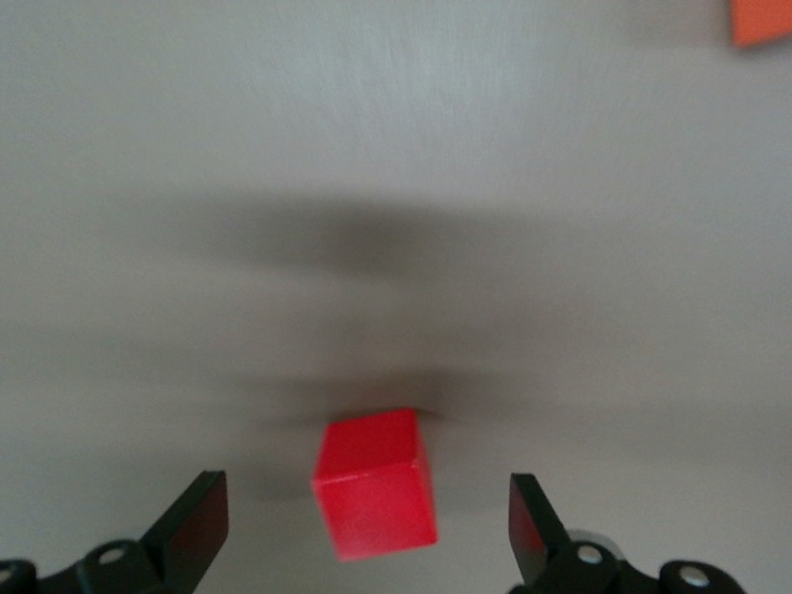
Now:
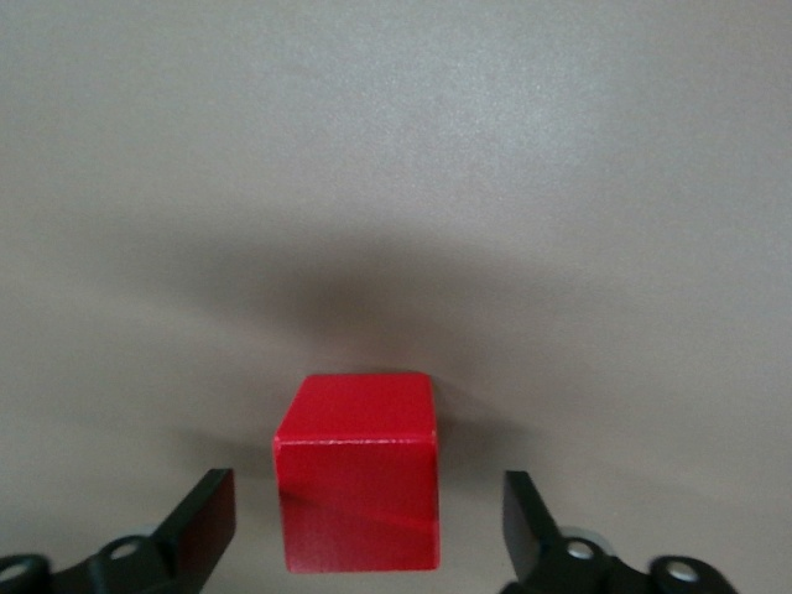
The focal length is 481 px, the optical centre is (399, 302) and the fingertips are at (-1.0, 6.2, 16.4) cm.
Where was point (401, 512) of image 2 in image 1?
[403, 516]
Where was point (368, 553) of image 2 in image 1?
[387, 545]
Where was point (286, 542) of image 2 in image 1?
[334, 547]
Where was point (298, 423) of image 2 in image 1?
[327, 466]
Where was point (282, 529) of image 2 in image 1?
[330, 539]
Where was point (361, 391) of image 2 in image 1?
[367, 432]
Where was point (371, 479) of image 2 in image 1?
[379, 499]
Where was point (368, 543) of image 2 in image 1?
[386, 540]
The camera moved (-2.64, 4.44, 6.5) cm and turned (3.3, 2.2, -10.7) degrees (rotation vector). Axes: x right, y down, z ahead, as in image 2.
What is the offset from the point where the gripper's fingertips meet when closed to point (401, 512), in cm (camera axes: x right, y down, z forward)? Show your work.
Same point in image 1: (403, 516)
Lens distortion: small
Without the rotation = (403, 516) rotated by (-3.3, -2.2, 10.7) degrees = (341, 546)
Disparity in x = 341 - 401 = -60 px
Pixels from centre = 341 - 399 = -58 px
Depth = (focal length · move right - pixels from centre · move ahead) / disparity = (481 · (-2.64) - (-58) · 6.5) / (-60) = (-1269.84 - (-377)) / (-60) = -892.84 / (-60) = 14.9 cm
Right of the camera = (x - centre x) · depth / focal length = (401 - 399) · 14.9 / 481 = 0.1 cm
Down from the camera = (y - centre y) · depth / focal length = (512 - 302) · 14.9 / 481 = 6.5 cm
Offset = (right, down, depth) - fingertips = (0.1, 6.5, 14.9) - (-1.0, 6.2, 16.4) = (1.1, 0.3, -1.5) cm
Between the fingers? yes
